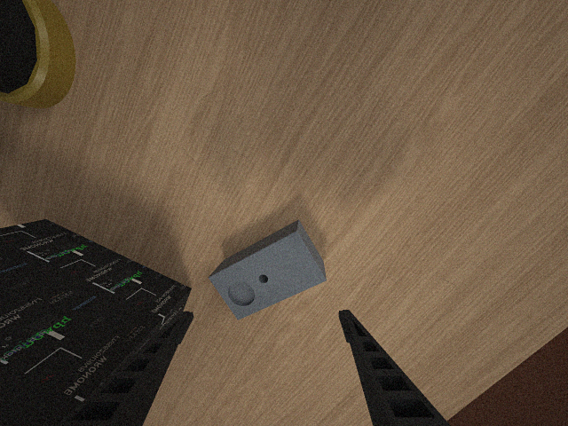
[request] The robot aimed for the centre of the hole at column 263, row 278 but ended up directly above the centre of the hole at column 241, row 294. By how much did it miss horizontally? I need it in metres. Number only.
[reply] 0.023
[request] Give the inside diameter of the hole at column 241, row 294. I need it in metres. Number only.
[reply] 0.022
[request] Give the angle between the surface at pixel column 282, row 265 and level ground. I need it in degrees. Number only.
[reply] 0
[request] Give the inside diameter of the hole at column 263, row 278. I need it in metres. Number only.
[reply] 0.007
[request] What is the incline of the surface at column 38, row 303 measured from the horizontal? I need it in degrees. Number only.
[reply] 90
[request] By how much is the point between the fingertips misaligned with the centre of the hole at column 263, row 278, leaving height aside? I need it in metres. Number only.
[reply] 0.013
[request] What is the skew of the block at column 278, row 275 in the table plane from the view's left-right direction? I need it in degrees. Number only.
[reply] 31
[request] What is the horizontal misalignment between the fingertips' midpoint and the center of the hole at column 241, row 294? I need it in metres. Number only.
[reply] 0.036
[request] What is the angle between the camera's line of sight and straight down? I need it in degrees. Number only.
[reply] 15
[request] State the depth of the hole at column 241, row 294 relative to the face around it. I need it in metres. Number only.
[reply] 0.004
